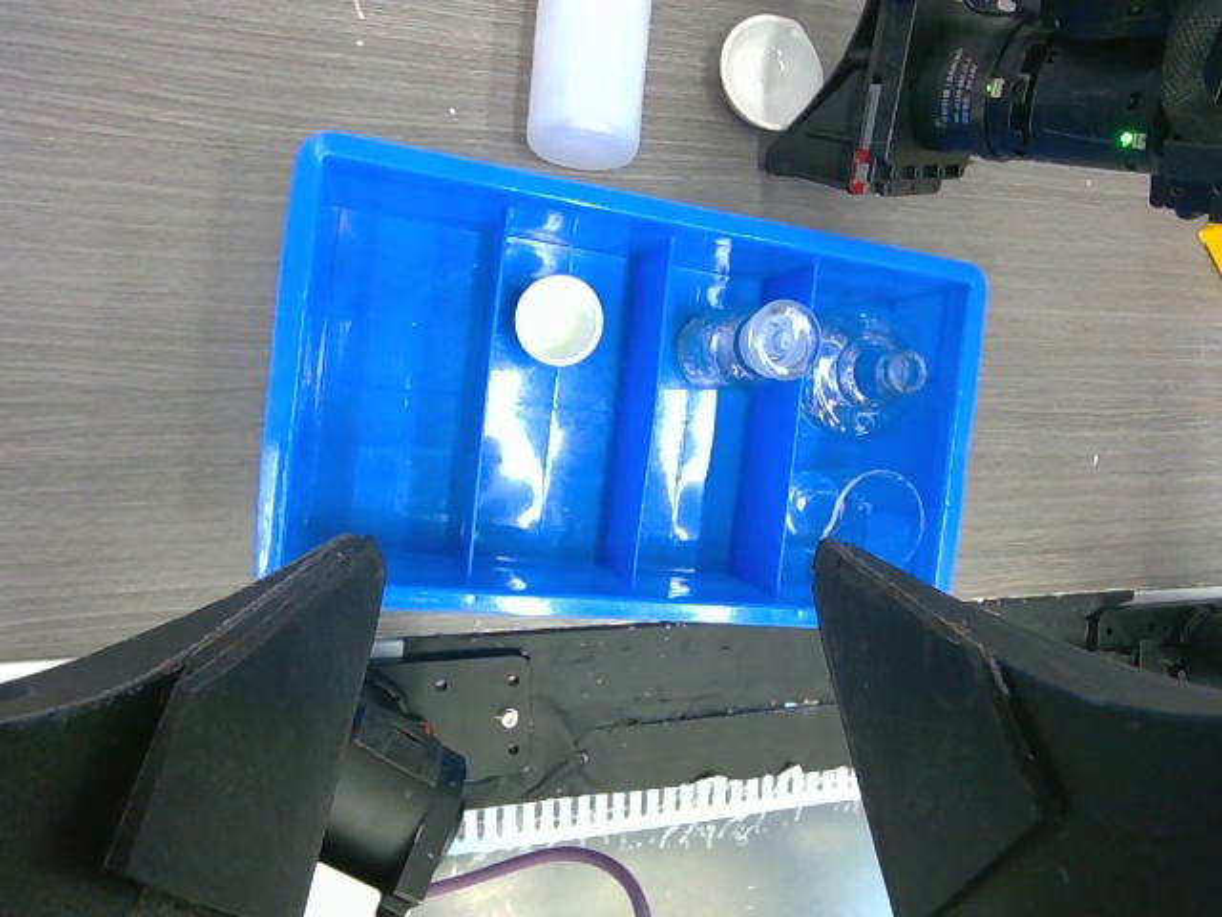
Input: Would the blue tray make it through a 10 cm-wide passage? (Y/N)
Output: N.
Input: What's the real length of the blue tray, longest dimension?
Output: Roughly 34.5 cm.
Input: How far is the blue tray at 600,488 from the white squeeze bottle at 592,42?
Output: Roughly 23.1 cm.
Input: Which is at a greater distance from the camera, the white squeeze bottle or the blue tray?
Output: The blue tray.
